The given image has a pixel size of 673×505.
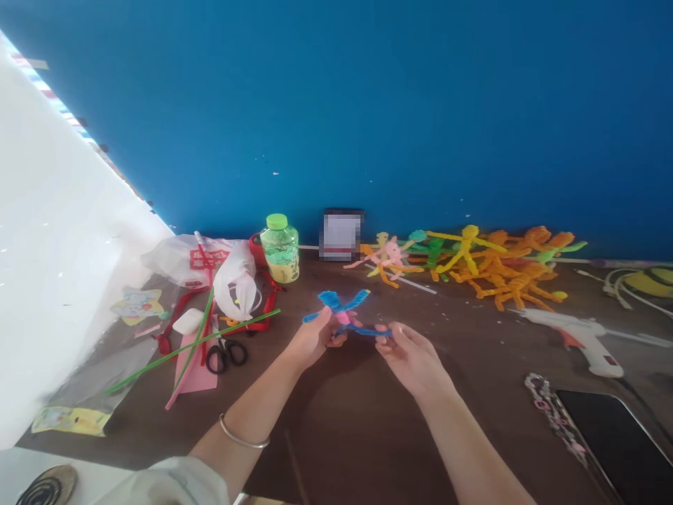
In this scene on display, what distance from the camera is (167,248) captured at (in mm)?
397

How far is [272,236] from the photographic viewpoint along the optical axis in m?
0.337

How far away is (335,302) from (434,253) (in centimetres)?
28.8

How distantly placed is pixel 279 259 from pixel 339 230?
1.081ft

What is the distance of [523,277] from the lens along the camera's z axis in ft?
1.673

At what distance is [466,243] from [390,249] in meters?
0.138

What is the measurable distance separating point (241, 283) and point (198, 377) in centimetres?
20.4

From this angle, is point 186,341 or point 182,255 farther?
point 182,255

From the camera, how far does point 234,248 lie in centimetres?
39.2

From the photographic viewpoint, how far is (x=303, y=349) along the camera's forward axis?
0.305 metres

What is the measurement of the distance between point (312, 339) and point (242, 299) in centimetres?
16.8

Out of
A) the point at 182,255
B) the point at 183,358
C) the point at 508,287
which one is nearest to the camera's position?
the point at 183,358

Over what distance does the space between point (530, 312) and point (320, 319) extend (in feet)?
1.261

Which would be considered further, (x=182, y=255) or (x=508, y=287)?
(x=508, y=287)

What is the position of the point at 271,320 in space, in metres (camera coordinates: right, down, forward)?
(-0.120, 0.169, 0.398)

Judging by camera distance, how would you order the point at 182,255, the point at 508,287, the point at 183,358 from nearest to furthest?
1. the point at 183,358
2. the point at 182,255
3. the point at 508,287

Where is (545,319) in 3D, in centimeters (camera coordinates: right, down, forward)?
(34.2, 15.1, 46.6)

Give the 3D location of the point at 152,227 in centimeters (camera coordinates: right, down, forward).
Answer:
(-40.3, -7.4, 41.9)

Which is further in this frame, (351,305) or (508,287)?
(508,287)

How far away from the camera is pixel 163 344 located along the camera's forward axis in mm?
334

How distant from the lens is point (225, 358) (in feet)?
1.104

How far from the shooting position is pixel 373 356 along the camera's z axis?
1.184 ft

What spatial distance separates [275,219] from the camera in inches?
12.41
